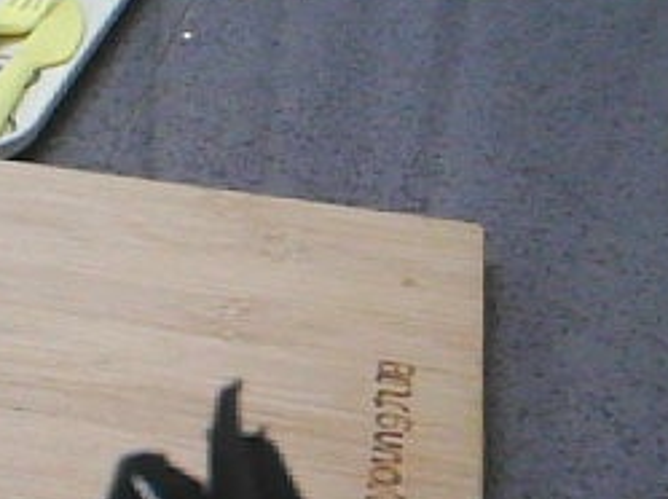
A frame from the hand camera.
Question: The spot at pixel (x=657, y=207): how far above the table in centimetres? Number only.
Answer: 0.0

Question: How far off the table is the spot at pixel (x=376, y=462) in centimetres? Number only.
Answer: 1.7

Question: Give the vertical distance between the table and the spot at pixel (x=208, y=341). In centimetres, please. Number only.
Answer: 1.7

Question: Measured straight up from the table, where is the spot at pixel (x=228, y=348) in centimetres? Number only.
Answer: 1.7

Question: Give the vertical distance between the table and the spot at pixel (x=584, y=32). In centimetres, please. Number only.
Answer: 0.0

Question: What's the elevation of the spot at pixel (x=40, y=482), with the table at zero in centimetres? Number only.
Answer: 1.6

